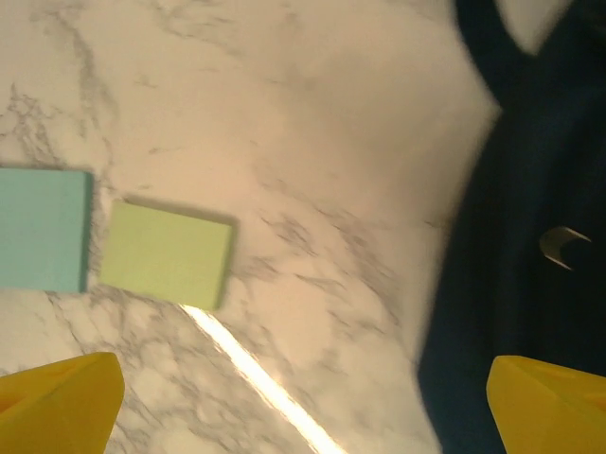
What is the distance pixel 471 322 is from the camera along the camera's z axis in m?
0.197

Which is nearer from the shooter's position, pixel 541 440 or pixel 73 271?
pixel 541 440

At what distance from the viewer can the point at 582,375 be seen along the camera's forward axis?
0.078 m

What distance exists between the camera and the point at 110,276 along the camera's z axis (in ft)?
0.748

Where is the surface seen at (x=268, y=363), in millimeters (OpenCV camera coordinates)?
(-21, 80, 216)

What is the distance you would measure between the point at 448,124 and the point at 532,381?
0.160 meters

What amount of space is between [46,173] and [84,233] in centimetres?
4.7

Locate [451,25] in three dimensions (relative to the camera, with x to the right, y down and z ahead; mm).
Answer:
(83, -114, 207)

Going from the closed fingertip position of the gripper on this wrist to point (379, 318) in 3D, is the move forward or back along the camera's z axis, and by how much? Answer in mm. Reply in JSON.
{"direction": "forward", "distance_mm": 114}

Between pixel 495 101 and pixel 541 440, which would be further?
pixel 495 101

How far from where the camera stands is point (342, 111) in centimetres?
21.5

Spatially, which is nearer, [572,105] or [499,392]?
[499,392]

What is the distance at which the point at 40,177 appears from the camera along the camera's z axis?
0.236 m

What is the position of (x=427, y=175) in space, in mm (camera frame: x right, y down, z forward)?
(68, -29, 206)

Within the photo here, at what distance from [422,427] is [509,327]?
0.073 m

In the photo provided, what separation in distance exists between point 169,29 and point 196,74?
35mm

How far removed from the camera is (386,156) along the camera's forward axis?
0.210 meters

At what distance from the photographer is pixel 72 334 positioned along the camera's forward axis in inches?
9.26

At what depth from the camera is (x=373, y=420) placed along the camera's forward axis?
0.206m

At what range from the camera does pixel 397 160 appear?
209 millimetres

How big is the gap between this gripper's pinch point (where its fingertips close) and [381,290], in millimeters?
122

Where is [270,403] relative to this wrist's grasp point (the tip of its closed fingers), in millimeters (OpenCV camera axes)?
(-21, 68, 121)

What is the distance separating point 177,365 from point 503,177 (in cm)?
21.6

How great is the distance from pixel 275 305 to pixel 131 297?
0.303 feet

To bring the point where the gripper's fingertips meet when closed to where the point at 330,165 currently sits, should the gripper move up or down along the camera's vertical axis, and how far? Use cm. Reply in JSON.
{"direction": "up", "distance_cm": 7.1}
